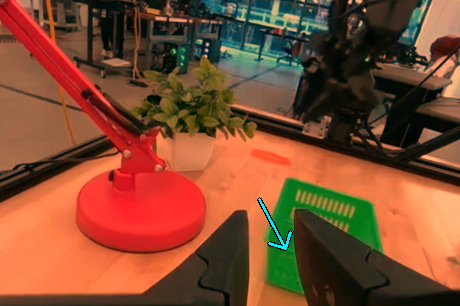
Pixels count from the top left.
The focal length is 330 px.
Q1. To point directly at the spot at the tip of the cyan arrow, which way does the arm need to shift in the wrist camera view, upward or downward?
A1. down

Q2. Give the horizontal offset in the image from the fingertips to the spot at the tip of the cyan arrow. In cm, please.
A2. 3.1 right

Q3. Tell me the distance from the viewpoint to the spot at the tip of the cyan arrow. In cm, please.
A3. 29.4

